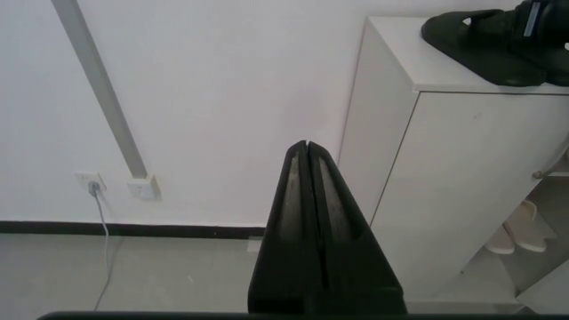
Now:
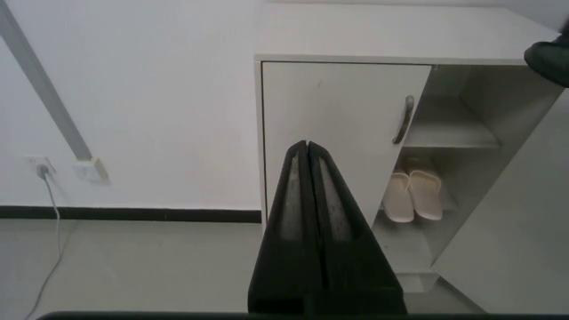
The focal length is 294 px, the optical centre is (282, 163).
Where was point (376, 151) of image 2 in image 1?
[510, 185]
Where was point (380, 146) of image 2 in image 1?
[517, 180]
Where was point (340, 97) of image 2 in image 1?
[495, 130]
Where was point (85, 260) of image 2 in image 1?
[136, 280]
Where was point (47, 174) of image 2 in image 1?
[98, 191]
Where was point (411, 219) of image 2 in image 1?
[512, 250]
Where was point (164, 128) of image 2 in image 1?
[230, 145]
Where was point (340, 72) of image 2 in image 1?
[506, 103]
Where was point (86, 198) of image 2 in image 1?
[135, 215]
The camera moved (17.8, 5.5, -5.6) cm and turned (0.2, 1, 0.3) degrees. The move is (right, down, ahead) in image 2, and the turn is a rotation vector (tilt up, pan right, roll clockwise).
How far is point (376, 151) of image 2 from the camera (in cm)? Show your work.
Same point in image 1: (510, 185)
Lens distortion: small
Corrected for the turn = (510, 185) rotated by (-0.2, -1, -0.3) degrees = (502, 185)
Shift in x = 502 − 376 = 126 px
Pixels from centre = 502 − 282 = 220 px
Depth = (focal length × move right − pixels from centre × move ahead) / shift = (294 × 17.8 − 220 × (-5.6)) / 126 = (5233.2 − (-1232)) / 126 = 6465.2 / 126 = 51.3 cm
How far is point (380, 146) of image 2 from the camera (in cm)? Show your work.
Same point in image 1: (517, 180)
Lens distortion: small
Corrected for the turn = (517, 180) rotated by (-0.2, -1, -0.3) degrees = (509, 180)
Shift in x = 509 − 380 = 129 px
Pixels from centre = 509 − 282 = 227 px
Depth = (focal length × move right − pixels from centre × move ahead) / shift = (294 × 17.8 − 227 × (-5.6)) / 129 = (5233.2 − (-1271.2)) / 129 = 6504.4 / 129 = 50.4 cm
